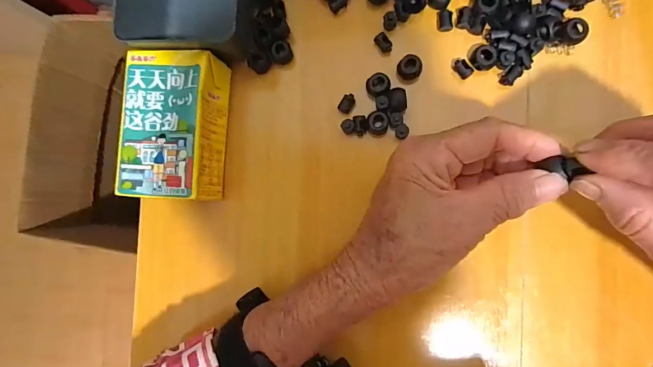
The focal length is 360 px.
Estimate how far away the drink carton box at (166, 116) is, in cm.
27.9
